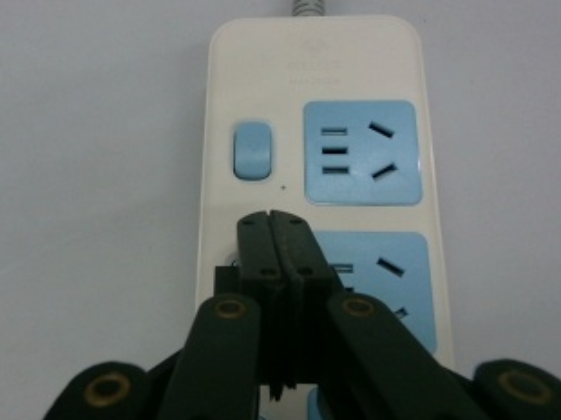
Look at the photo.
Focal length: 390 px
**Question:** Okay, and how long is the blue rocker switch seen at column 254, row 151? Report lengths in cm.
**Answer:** 1.8 cm

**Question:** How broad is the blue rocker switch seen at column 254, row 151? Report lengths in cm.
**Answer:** 1.1 cm

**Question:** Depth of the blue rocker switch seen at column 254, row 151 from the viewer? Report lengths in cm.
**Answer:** 11.9 cm

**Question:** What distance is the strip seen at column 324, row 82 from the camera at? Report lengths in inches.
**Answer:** 4.9 in

